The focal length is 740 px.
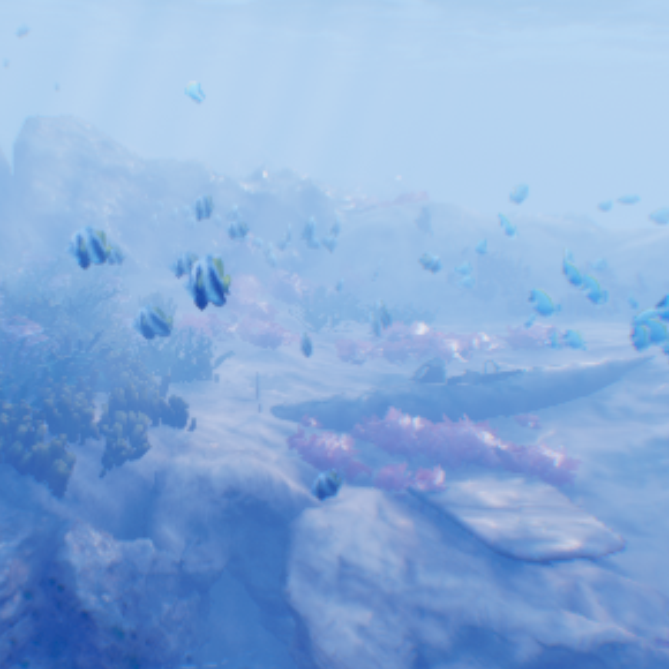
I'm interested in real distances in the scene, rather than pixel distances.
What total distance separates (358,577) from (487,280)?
58.9ft

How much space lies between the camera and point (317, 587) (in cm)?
1057

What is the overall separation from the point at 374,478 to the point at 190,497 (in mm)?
3400

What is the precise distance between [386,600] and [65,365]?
721 centimetres

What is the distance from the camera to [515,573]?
39.4 ft

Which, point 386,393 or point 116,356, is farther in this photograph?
point 386,393

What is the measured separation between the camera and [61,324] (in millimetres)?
16441

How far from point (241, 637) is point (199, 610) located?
0.86 metres

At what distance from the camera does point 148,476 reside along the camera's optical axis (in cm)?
1163

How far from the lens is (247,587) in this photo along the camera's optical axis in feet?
38.4

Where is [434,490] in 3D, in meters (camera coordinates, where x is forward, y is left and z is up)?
(12.74, -1.53, -2.61)

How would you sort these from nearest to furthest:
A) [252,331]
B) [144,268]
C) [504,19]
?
[252,331] → [144,268] → [504,19]

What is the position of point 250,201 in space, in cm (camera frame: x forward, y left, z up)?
(2700, 323, 478)

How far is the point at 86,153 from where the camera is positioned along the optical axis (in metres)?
25.3

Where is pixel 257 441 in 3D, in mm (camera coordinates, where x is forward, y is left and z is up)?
(13624, 1504, -2012)

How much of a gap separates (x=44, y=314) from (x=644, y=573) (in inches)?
467

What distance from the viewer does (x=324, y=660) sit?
9973 millimetres

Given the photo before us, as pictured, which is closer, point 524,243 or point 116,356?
point 116,356

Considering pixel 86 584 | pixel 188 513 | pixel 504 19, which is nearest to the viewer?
pixel 86 584

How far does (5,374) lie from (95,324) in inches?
194

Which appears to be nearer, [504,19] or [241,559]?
[241,559]

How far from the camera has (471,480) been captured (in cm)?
1337

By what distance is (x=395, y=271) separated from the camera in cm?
2783
